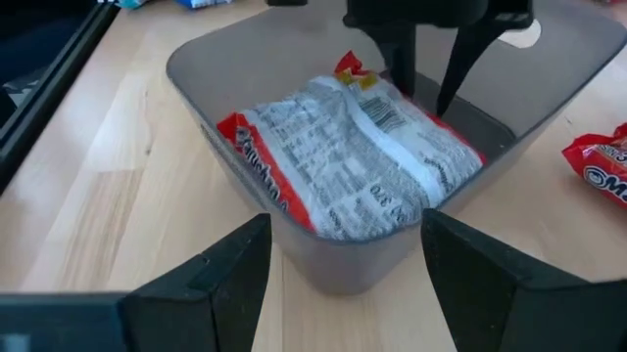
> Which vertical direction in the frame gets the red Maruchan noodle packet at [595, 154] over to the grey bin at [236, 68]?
Up
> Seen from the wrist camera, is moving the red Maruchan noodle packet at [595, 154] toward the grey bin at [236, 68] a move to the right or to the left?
Left
